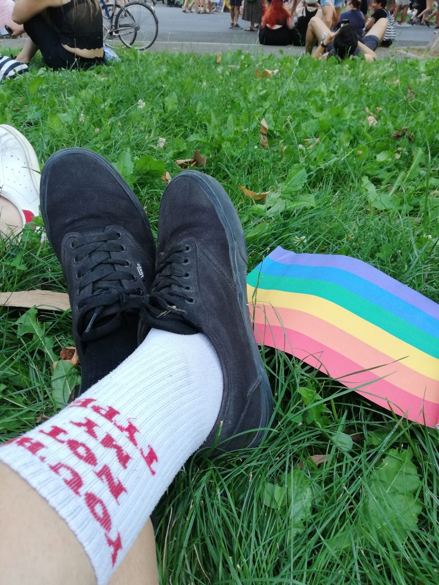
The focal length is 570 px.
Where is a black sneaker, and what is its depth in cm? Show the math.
Location: (210, 299)
Edges: (179, 175), (247, 444)
Size in pixels = sqrt((247 - 179)^2 + (444 - 175)^2) = 277 px
Real size ≈ 25.0 cm
Distance = focal length * real size / size in pixels = 570 * 25.0 / 277 = 51.4 cm
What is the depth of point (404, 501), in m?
0.467
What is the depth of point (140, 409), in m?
0.463
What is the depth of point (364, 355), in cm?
51.0
